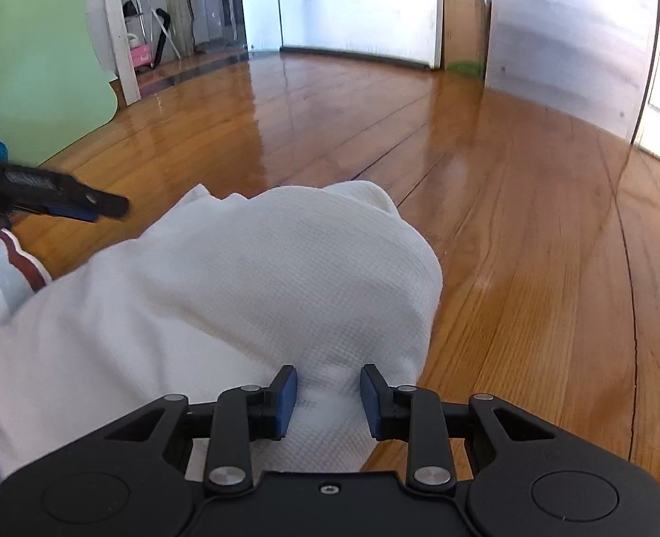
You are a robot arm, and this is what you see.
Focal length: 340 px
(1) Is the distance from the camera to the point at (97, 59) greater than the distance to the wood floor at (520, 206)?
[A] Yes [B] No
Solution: [A] Yes
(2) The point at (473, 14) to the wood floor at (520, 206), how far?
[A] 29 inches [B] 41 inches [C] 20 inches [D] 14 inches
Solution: [A] 29 inches
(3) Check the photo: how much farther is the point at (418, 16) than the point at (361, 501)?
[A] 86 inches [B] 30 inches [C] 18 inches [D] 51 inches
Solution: [B] 30 inches
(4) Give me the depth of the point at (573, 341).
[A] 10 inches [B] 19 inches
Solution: [A] 10 inches
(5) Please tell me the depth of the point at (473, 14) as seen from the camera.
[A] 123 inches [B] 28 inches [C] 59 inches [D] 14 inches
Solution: [B] 28 inches
